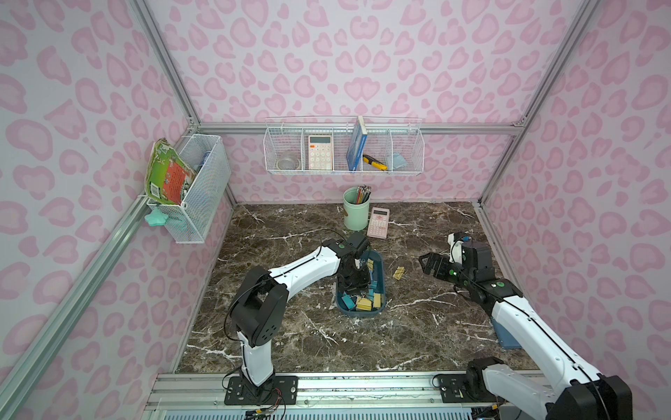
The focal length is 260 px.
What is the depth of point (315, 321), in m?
0.880
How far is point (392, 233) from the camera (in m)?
1.117
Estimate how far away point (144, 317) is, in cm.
73.8
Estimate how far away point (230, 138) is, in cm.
102.3
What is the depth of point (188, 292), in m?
0.940
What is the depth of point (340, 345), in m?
0.831
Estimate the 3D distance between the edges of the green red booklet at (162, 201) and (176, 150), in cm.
16.4
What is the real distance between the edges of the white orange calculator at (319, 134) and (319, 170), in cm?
12.8
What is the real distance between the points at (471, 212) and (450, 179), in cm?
18.1
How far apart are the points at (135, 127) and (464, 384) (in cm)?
116.3
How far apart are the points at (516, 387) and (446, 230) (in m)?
0.665
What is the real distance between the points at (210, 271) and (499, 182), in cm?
128.2
